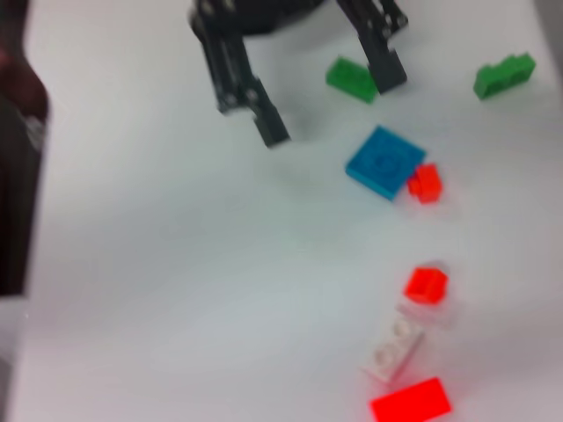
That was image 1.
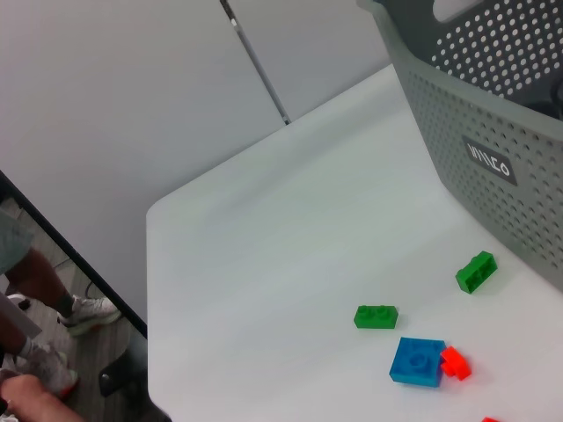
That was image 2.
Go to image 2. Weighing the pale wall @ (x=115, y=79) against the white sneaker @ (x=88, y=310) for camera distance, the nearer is the pale wall.
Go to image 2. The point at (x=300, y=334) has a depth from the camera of 45.4 centimeters.
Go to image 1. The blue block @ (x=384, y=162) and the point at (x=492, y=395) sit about 12.4 centimeters from each other.
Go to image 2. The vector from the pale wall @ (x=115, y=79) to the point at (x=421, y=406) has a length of 56.9 centimeters.
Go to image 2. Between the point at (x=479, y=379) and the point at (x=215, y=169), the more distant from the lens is the point at (x=215, y=169).
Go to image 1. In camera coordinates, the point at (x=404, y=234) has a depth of 27.9 centimeters.
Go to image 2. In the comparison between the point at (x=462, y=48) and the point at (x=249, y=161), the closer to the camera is the point at (x=462, y=48).
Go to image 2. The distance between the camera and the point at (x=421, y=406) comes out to 35.2 centimeters.
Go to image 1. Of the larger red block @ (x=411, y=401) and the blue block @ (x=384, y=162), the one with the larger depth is the blue block.
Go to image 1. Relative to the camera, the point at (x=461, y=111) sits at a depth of 30.6 centimeters.
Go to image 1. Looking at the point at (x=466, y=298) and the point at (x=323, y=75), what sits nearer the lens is the point at (x=466, y=298).
